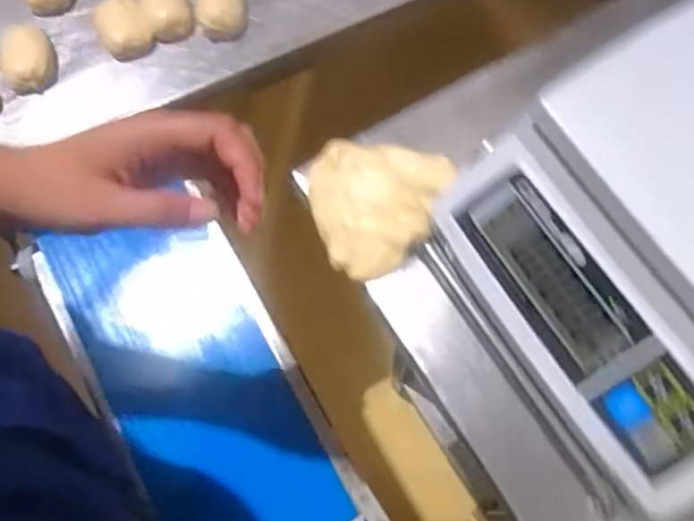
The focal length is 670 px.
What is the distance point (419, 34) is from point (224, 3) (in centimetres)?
19.9

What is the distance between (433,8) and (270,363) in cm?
39.0

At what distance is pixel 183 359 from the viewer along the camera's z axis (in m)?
0.66

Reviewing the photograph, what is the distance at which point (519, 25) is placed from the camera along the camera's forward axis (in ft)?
2.12

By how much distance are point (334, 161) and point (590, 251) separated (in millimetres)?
203

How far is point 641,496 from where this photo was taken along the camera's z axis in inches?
15.59

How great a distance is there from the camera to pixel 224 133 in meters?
0.33

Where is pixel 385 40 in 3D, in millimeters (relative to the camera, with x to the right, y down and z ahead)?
(40, -228, 675)

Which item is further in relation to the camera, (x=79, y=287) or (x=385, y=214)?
(x=79, y=287)

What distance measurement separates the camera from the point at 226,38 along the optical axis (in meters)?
0.65

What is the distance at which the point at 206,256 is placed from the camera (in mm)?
679

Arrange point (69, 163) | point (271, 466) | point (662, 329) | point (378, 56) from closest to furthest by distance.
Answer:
point (69, 163), point (662, 329), point (271, 466), point (378, 56)

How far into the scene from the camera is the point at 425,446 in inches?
53.27

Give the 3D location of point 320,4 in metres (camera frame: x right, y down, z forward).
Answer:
(-0.027, -0.264, 0.675)

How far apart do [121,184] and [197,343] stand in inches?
13.81

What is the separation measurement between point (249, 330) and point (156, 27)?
30.4 cm

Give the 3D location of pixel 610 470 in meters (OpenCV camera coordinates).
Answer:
(0.159, 0.127, 0.405)

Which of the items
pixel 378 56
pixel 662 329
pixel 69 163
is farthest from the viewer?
pixel 378 56

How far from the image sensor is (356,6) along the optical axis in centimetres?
67.4

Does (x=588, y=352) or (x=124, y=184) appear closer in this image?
(x=124, y=184)

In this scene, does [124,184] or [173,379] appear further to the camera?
[173,379]

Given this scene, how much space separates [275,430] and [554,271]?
1.077 feet

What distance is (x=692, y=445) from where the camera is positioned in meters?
0.38
